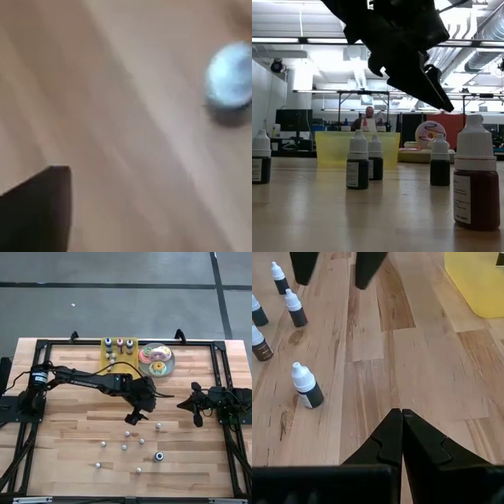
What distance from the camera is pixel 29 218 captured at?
82 mm

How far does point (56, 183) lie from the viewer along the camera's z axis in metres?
0.098

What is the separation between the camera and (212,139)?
8.05 inches

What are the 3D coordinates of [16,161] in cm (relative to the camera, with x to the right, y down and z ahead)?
(-4.1, 1.3, 21.3)

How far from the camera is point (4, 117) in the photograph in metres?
0.219

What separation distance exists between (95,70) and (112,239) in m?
0.067

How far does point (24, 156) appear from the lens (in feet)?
0.699

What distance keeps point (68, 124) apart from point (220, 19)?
7.4 cm

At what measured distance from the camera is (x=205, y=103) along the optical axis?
8.24 inches

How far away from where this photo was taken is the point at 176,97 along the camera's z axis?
212 millimetres

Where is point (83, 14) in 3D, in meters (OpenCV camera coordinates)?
(-0.017, -0.047, 0.229)

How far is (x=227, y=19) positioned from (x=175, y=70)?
3.1 cm

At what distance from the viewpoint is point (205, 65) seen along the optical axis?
0.214 metres

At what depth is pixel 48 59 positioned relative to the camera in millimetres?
224

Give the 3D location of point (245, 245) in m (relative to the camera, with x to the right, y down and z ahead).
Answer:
(0.042, 0.042, 0.191)
